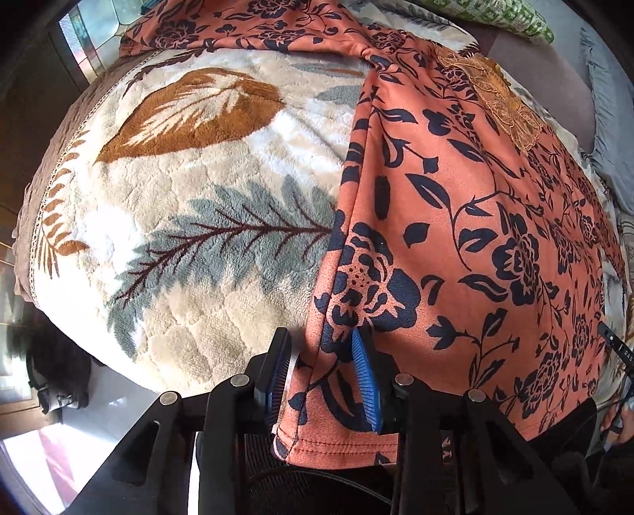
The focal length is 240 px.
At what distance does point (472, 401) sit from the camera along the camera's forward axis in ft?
0.196

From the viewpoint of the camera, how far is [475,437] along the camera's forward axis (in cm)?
4.8

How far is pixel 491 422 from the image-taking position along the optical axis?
0.167 feet

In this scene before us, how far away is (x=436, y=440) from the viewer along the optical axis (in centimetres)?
4.9

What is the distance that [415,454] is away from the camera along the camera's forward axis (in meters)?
0.046
